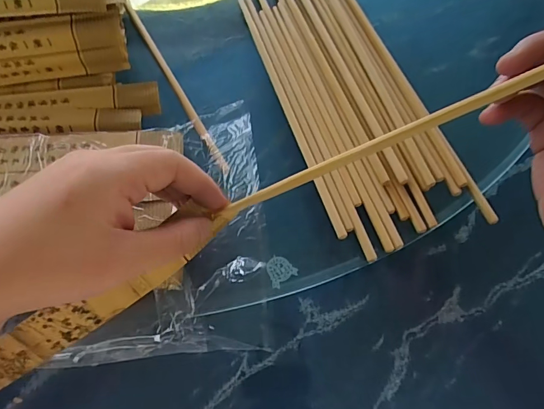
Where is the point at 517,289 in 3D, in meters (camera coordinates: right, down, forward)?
(0.201, 0.069, 0.335)

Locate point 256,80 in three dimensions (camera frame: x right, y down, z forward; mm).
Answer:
(-15, -115, 374)

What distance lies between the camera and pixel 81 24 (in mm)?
315

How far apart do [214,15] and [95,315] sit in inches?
11.93

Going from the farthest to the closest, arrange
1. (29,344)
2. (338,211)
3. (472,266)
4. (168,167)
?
(472,266), (338,211), (29,344), (168,167)

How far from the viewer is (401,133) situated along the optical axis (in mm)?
228

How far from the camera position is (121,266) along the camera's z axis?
0.205 metres

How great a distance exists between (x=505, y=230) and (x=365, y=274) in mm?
131

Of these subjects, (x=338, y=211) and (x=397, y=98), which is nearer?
(x=338, y=211)

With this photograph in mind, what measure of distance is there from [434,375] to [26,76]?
0.403 meters

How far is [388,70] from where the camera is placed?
365 mm

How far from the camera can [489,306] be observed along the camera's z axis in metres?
0.330

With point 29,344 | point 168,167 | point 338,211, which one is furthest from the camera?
point 338,211

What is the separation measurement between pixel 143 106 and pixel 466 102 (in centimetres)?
24.5

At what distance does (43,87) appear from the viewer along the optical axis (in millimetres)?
333

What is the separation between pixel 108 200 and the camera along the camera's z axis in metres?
0.195

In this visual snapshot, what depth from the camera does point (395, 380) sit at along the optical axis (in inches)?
12.00

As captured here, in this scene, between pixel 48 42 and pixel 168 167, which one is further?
pixel 48 42

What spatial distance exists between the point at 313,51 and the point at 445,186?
0.554ft

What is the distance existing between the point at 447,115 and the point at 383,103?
12.7cm

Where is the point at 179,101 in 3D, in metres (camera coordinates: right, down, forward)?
(-0.081, -0.090, 0.349)

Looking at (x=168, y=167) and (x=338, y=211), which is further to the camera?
(x=338, y=211)

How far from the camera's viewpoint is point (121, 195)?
0.656ft
